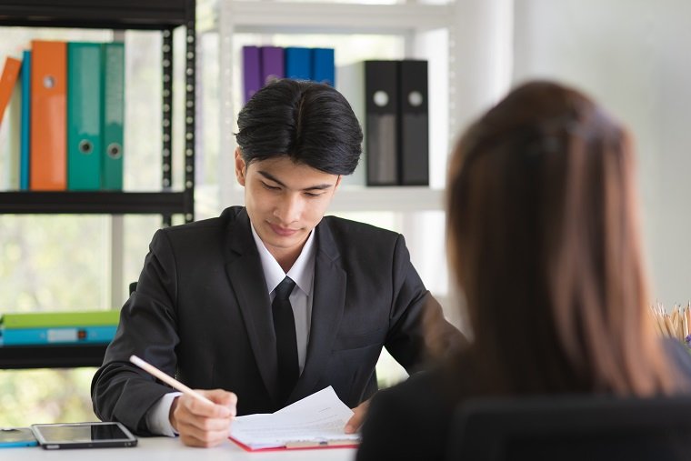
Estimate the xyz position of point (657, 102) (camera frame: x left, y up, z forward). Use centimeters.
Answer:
(-78, 32, 242)

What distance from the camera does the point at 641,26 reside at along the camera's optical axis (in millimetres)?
2467

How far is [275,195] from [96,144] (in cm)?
85

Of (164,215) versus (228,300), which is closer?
(228,300)

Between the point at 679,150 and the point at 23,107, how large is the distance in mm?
1600

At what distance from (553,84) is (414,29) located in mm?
2441

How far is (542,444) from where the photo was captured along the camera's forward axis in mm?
649

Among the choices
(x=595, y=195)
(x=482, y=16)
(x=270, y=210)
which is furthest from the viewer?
(x=482, y=16)

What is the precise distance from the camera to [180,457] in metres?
1.42

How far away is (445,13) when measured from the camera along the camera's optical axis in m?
2.80

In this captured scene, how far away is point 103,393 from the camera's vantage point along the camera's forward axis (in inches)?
66.5

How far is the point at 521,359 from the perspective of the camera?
0.70m

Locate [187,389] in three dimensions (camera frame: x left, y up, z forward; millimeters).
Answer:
(237, -239, 1459)

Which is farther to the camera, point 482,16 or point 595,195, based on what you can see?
point 482,16

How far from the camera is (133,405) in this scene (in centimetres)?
158

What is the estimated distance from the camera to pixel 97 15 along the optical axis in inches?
96.0

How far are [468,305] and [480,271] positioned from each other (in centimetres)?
3

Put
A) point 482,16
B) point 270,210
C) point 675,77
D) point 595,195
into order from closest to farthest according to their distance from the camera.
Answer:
point 595,195
point 270,210
point 675,77
point 482,16

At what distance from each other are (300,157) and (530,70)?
1.36m

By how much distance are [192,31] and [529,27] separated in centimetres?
104

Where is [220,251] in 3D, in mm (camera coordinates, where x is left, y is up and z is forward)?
(242, -41, 1886)

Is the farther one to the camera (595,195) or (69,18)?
(69,18)

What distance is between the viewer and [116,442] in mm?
1481
